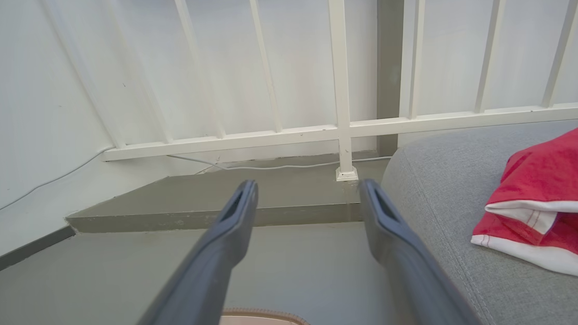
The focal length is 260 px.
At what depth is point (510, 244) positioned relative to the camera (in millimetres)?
228

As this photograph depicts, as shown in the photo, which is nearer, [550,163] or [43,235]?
[550,163]

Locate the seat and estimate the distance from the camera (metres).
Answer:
(460, 189), 0.322 metres

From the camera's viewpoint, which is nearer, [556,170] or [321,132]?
[556,170]

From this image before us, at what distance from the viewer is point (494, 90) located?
864 mm

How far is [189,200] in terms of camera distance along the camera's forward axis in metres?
0.901

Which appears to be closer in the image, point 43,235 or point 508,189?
point 508,189

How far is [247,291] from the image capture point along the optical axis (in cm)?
62.8

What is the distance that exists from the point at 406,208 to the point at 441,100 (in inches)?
28.89

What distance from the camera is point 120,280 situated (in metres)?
0.729

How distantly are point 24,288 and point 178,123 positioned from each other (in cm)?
72.3

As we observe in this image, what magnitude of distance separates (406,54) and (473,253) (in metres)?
0.769

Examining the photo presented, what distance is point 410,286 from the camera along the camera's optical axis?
0.063 m

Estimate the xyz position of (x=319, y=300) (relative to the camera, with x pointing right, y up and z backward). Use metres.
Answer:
(0.070, -0.318, -0.572)

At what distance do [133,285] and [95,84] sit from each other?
636mm

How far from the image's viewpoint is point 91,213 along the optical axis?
3.025 feet

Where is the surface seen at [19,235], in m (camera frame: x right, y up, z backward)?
(-0.919, -0.249, -0.850)

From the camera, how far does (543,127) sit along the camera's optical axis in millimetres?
390
